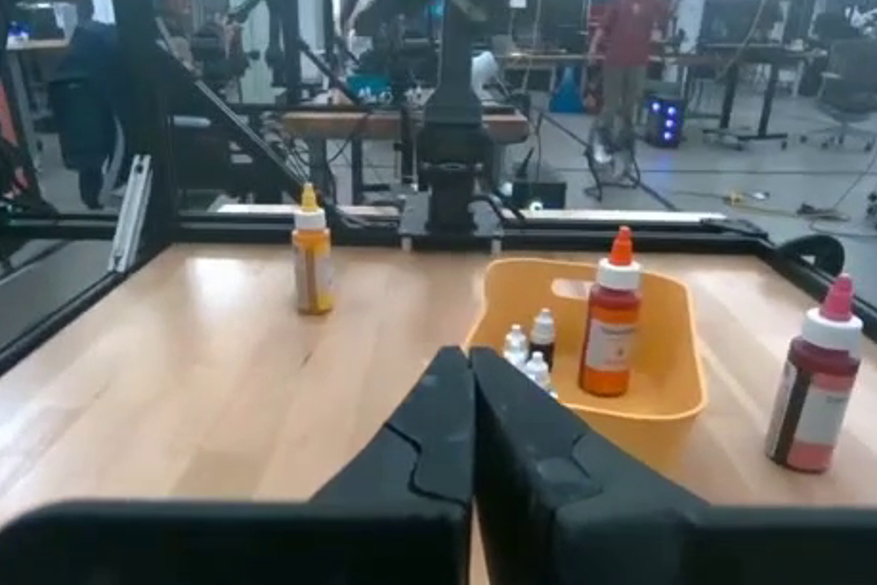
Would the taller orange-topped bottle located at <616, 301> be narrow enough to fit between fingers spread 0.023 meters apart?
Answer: no
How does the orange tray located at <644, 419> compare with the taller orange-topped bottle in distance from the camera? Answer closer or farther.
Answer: closer
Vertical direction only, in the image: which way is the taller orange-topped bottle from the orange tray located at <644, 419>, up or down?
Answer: up
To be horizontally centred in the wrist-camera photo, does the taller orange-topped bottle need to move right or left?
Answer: left
